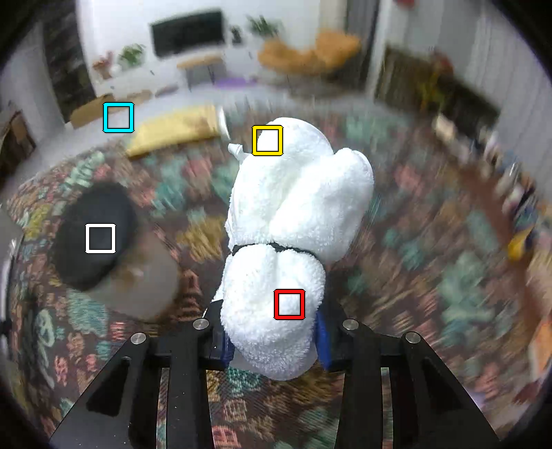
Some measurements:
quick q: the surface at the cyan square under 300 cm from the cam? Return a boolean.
true
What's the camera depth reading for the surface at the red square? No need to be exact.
approximately 8 cm
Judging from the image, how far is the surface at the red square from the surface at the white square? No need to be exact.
approximately 11 cm
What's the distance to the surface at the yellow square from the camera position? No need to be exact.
approximately 10 cm
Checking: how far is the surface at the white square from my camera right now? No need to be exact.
approximately 10 cm
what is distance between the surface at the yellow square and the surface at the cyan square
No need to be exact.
approximately 257 cm
